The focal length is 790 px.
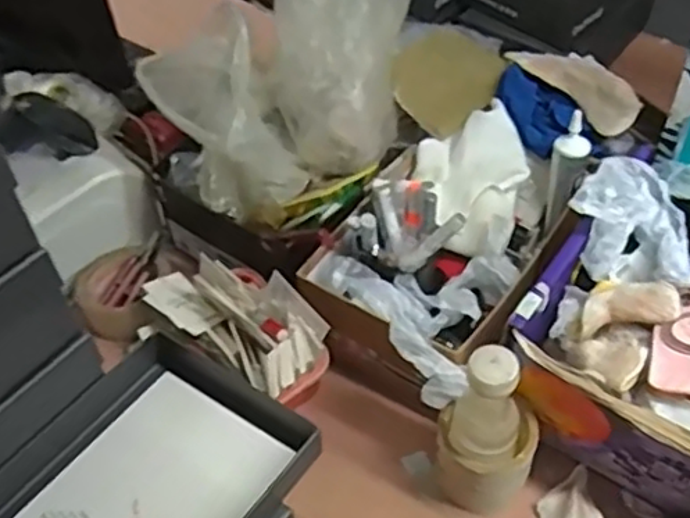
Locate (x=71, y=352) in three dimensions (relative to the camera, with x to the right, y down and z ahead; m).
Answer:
(-0.212, 0.074, 0.643)

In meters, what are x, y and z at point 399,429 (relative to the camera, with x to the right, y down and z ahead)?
(0.057, 0.170, 0.775)

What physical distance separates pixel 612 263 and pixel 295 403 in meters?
0.343

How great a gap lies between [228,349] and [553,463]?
1.091ft

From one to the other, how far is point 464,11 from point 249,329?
62.0 cm

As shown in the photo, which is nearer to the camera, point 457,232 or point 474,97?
point 457,232

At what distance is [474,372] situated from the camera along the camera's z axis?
60.0 centimetres

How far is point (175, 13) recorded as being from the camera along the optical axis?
108.8cm

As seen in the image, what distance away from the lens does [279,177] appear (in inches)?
33.51

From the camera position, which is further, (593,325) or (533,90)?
(533,90)

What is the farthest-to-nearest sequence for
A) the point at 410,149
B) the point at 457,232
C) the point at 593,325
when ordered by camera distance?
the point at 410,149 > the point at 457,232 > the point at 593,325

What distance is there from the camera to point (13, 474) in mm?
641

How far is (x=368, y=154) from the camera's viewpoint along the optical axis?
871mm

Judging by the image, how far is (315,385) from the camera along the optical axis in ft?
2.646

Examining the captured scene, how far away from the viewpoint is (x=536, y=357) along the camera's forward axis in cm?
65.1

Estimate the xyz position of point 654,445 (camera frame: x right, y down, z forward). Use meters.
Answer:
(0.254, 0.152, 0.617)

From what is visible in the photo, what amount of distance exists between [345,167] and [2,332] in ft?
1.321

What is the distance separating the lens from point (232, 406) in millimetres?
656

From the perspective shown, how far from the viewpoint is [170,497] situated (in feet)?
2.066

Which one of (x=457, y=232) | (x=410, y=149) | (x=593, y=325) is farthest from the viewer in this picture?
(x=410, y=149)

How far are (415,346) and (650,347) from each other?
20.2 cm

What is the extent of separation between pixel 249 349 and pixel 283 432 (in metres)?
0.155

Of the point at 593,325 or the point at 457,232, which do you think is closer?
the point at 593,325
